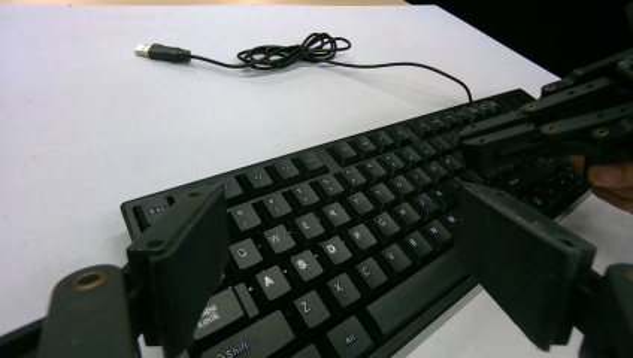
What distance separates the spot at [173, 263] from the camera?
Close to 6.7 centimetres.
If you measured straight from the spot at [173, 263] to the spot at [35, 254] with a ruler, what would you get?
It comes to 13.7 centimetres.
depth from camera for the spot at [408, 111]
Approximately 32.6 centimetres.
From where the camera stands, is the spot at [35, 254] or the spot at [563, 257] closer?
the spot at [563, 257]
What depth does the camera see the spot at [161, 273] at?
The camera is 6.4 centimetres from the spot at [161, 273].
What distance separates the spot at [161, 273] from the spot at [600, 145]?
That's roughly 21.3 centimetres.
